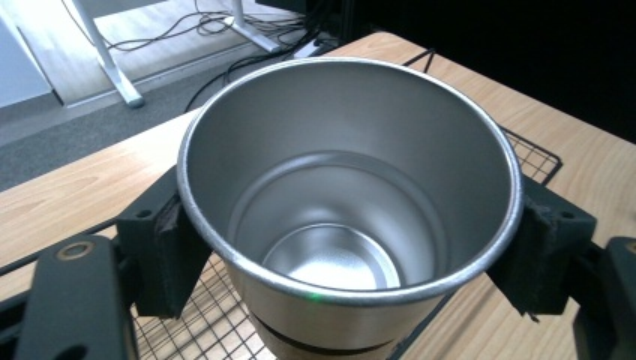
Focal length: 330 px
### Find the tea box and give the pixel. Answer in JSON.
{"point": null}

### what is distance between the surface at <186, 105> and the cup at <348, 203>
Use meters. Answer in JSON.
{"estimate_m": 1.53}

### Which of the two, the surface at <107, 104> or the surface at <161, 287>, is further from the camera? Answer in JSON.
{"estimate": "surface at <107, 104>"}

